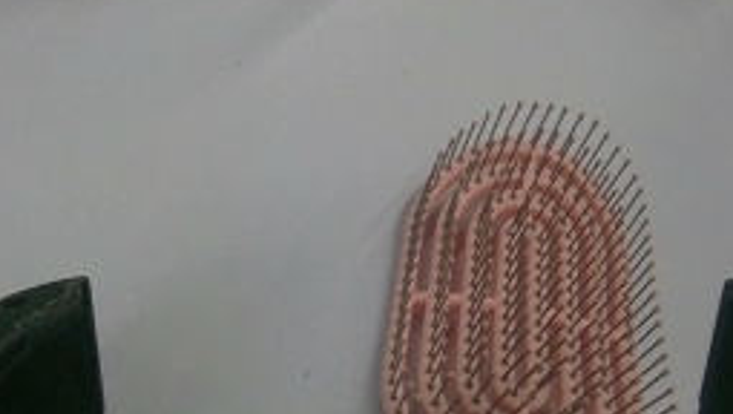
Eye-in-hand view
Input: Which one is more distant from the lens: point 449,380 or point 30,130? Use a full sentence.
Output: Of point 449,380 and point 30,130, the more distant from the viewpoint is point 30,130.
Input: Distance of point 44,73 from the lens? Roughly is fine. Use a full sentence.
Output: The camera is separated from point 44,73 by 24 centimetres.
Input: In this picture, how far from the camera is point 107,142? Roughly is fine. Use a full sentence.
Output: In this image, the depth of point 107,142 is roughly 22 centimetres.
